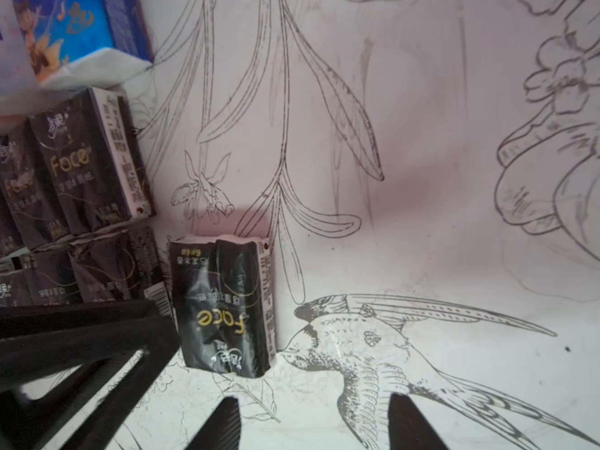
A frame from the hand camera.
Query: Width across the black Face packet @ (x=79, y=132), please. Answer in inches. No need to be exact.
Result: 2 in.
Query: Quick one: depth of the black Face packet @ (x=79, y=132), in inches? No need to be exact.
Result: 6 in.
